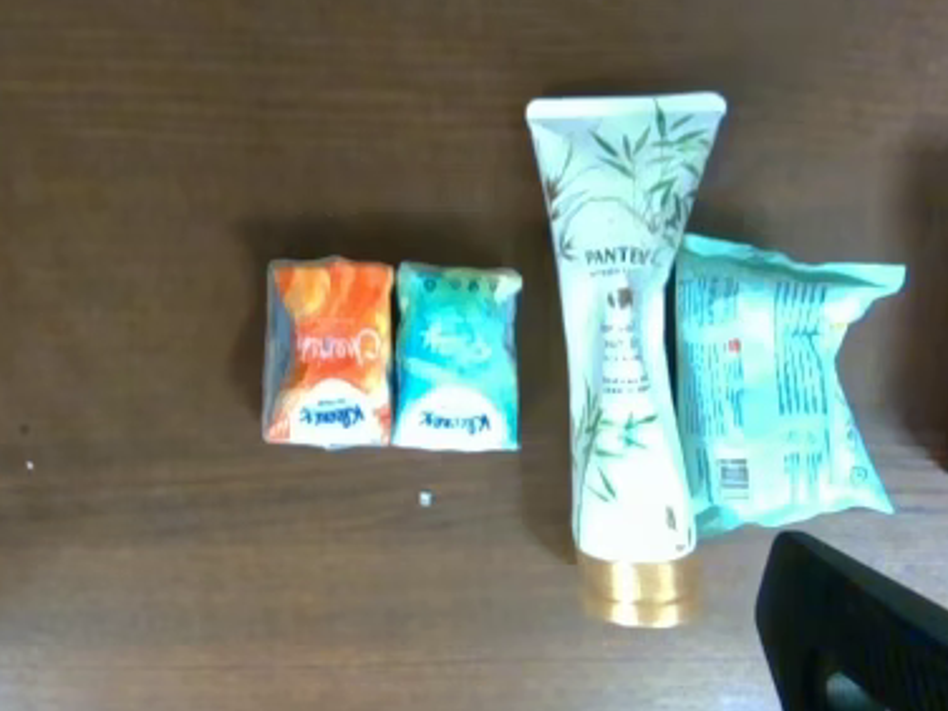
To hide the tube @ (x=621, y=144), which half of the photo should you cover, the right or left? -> right
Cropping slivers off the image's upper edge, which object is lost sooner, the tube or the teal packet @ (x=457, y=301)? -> the tube
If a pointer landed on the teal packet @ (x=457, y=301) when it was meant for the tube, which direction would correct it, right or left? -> right
